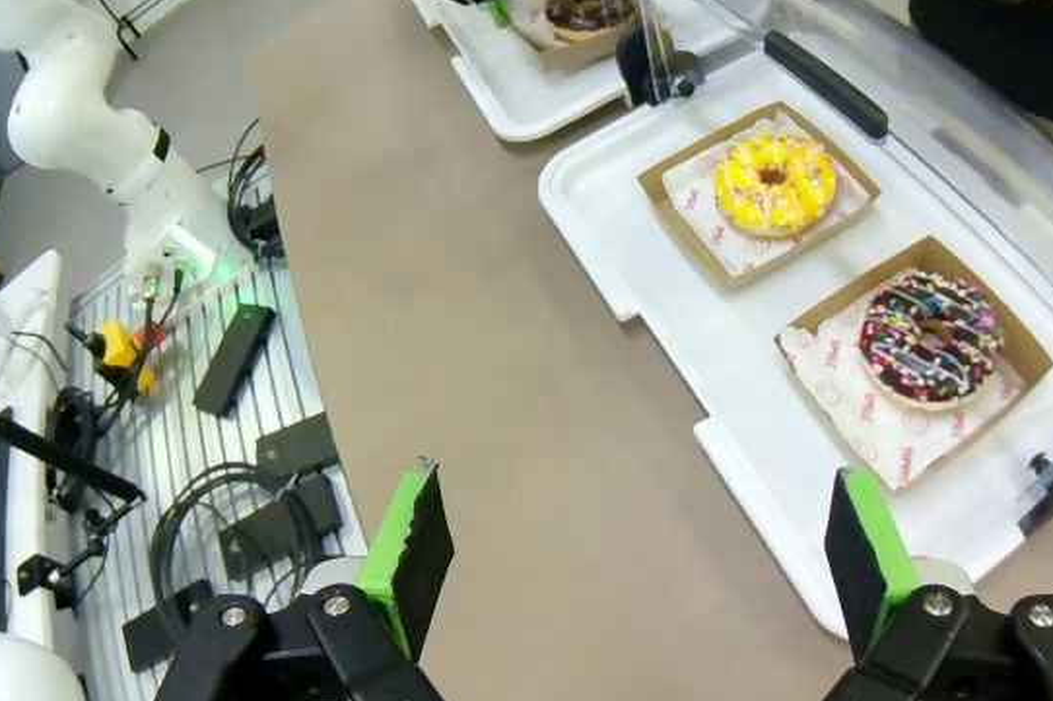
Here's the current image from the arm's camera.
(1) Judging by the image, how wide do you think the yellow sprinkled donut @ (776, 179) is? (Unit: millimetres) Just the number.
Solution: 93
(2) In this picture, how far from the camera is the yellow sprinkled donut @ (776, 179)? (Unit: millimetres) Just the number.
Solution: 526
